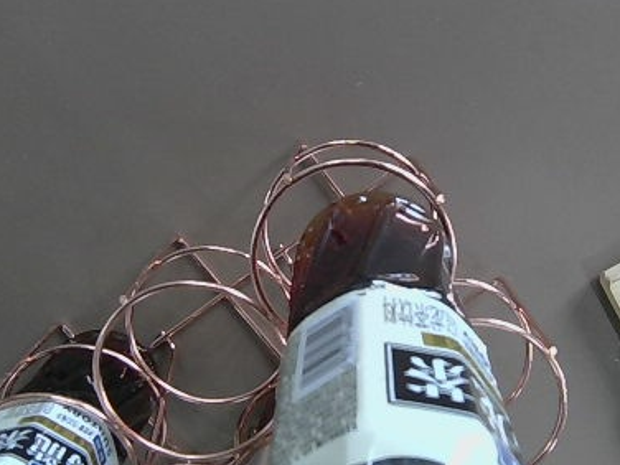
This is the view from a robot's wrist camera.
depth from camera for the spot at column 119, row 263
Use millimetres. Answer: 438
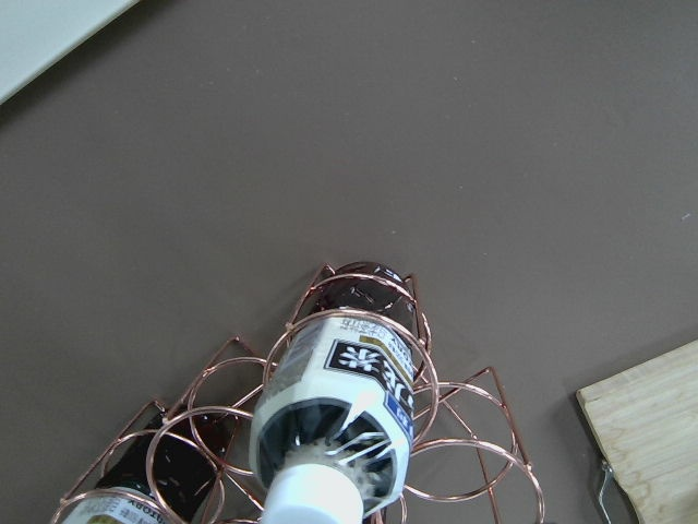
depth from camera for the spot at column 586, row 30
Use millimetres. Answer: 301
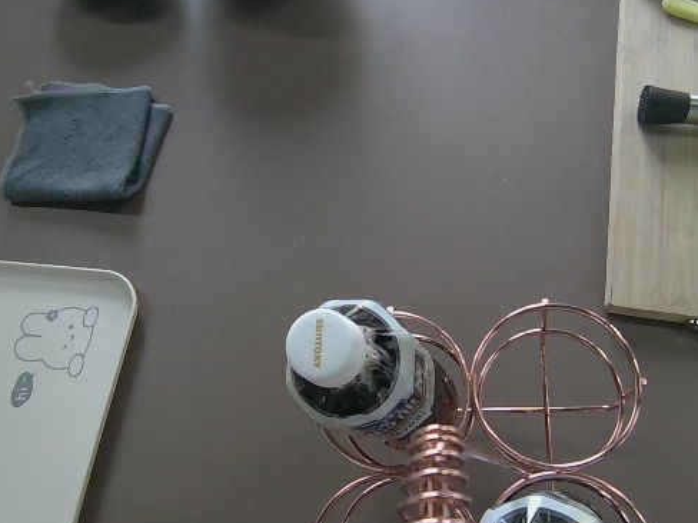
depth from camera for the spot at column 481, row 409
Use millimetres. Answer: 485
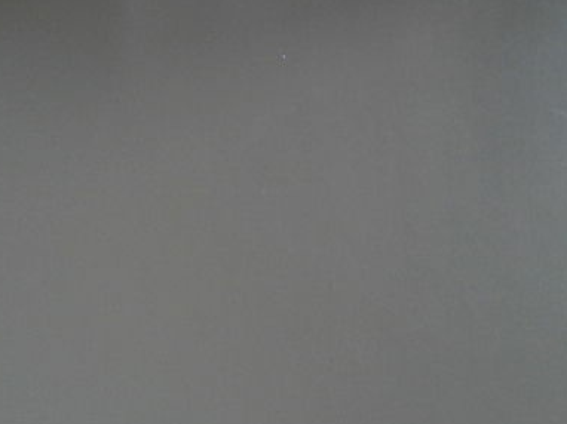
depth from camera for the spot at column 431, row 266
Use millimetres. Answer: 369
